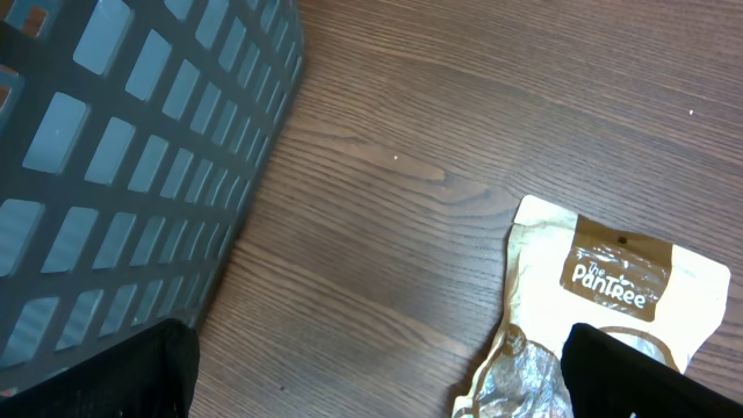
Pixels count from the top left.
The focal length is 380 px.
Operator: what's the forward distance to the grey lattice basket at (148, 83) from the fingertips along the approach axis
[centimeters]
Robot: approximately 8.6 cm
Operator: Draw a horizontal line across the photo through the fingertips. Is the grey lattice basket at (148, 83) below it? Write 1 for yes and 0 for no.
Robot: 0
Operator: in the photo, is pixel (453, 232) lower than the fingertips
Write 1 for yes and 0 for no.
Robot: 0
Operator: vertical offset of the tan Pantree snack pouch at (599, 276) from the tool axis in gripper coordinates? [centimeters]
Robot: 9.2 cm down
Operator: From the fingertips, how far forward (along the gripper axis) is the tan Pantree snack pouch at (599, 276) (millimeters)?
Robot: approximately 154 mm
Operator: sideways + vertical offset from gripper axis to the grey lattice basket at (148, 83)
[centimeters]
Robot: 8.9 cm to the left and 5.2 cm up
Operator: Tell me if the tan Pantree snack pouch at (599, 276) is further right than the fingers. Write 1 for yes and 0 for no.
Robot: 1
